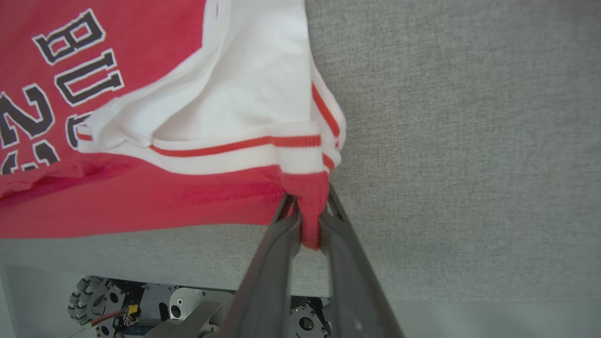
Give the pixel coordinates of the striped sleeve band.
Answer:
(226, 145)

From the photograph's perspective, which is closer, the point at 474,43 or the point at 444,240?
the point at 474,43

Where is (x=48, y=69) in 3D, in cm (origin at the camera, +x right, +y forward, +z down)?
(-18.5, 16.2, -7.3)

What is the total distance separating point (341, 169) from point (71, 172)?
0.644 ft

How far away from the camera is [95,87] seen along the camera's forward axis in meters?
0.15

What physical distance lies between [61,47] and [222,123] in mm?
139

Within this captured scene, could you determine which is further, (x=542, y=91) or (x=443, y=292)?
(x=443, y=292)

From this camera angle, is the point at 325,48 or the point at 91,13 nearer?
the point at 325,48

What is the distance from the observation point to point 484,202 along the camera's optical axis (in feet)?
0.42

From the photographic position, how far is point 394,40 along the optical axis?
12.0 cm

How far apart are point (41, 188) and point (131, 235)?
0.277 feet

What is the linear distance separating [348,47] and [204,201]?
12.7 cm

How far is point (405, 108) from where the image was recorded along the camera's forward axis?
0.409 feet

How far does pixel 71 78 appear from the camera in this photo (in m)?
0.16

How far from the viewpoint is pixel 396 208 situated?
13.7 cm

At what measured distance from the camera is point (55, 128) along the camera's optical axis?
0.17 m

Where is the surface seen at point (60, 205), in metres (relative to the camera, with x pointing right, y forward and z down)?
(-0.187, 0.175, 0.030)

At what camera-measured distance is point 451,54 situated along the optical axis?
0.381ft
